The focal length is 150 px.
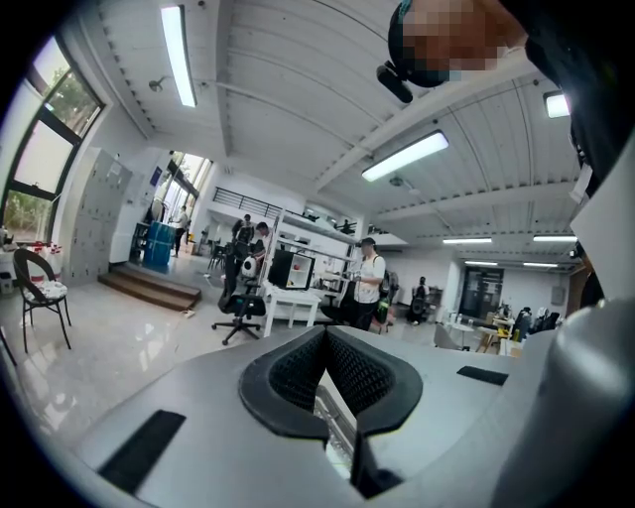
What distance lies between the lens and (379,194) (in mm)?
2843

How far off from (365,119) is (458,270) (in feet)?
20.708

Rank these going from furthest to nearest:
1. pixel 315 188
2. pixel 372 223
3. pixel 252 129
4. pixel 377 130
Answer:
pixel 372 223
pixel 315 188
pixel 252 129
pixel 377 130

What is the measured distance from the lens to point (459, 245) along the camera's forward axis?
3960 millimetres

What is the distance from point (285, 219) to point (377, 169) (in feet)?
5.272

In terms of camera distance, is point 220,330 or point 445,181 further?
point 445,181

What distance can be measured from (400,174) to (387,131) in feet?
3.191

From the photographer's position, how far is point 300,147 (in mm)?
2031

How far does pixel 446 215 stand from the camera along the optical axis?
268.1cm

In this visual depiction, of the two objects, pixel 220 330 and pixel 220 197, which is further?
pixel 220 197

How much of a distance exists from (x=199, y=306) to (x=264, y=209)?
400.9 centimetres

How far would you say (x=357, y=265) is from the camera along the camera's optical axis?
10.969 feet

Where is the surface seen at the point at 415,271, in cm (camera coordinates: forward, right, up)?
(493.0, 344.9, -65.4)

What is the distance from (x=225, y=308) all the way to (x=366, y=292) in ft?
5.671

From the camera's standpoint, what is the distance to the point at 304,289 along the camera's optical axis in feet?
6.645

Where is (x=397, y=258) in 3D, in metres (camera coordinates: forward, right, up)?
(5.426, 2.963, -0.193)

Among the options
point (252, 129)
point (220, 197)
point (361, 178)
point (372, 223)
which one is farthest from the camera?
point (220, 197)

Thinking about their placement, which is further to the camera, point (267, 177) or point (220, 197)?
point (220, 197)

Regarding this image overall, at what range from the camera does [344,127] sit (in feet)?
4.958

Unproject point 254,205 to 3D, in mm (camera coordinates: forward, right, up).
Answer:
(4926, -2344, 1692)

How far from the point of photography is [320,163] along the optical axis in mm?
2332

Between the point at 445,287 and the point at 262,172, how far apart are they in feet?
20.406

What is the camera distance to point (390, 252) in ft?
18.494
